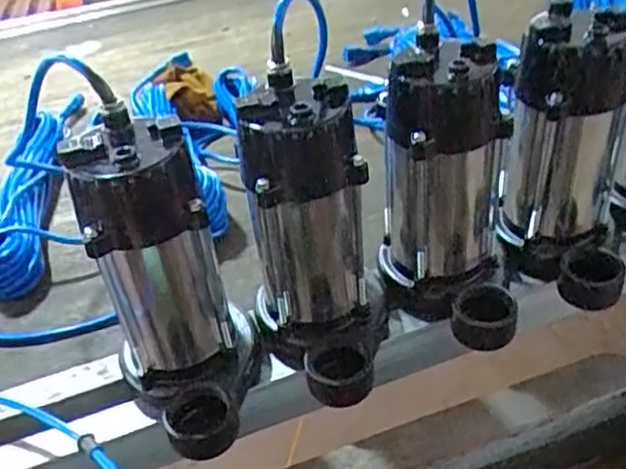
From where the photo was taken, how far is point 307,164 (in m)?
0.503

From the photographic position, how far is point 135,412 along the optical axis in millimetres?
598

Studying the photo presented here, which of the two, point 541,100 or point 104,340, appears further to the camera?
point 104,340

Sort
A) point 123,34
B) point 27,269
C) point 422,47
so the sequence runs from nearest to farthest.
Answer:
1. point 422,47
2. point 27,269
3. point 123,34

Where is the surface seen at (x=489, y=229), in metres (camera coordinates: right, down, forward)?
(0.166, -0.005, 0.633)

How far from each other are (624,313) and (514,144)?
1.248m

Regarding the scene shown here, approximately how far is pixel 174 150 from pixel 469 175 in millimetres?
248

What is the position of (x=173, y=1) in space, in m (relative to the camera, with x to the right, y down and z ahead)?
(-0.313, -0.523, 1.501)

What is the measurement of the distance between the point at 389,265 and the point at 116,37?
0.866 meters

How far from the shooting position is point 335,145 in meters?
0.509

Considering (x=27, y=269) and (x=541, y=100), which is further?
(x=27, y=269)

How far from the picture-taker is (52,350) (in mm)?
659

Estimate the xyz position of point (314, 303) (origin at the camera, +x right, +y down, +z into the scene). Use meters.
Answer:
(0.001, 0.063, 0.614)

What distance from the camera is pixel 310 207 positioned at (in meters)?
0.527

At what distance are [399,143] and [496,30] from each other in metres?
0.299

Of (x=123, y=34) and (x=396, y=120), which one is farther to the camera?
(x=123, y=34)

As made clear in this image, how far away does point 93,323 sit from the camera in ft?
2.224

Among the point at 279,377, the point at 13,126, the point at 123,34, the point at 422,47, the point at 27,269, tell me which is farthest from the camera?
the point at 123,34

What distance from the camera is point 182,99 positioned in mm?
1002

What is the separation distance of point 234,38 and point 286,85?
2.678ft

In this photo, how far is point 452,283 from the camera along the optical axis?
2.057 ft

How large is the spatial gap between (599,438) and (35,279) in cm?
59.0

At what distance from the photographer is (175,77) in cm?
102.5
